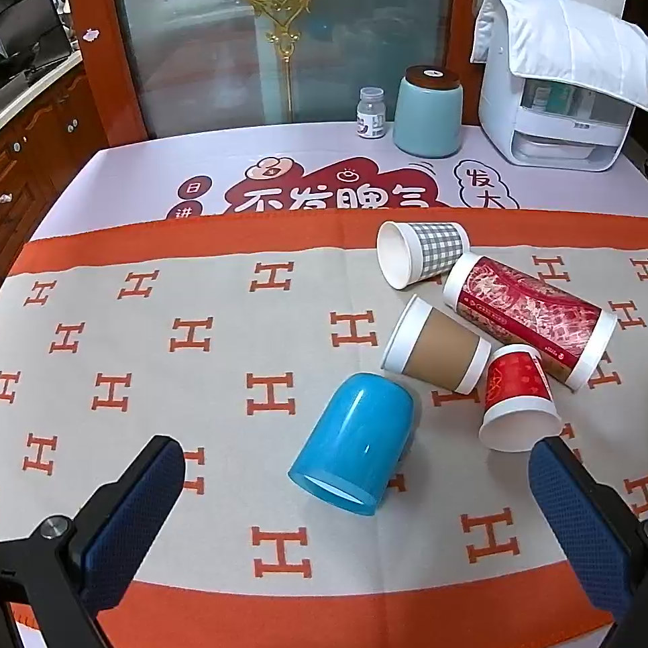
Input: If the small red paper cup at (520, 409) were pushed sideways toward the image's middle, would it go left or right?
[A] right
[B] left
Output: B
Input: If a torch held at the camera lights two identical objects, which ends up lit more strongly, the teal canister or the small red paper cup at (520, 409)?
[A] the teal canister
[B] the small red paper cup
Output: B
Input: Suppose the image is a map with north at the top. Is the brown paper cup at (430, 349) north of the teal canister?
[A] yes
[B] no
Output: B
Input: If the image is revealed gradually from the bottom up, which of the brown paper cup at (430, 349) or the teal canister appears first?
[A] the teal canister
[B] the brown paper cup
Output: B
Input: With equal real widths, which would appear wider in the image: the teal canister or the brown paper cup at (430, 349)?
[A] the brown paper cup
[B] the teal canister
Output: A
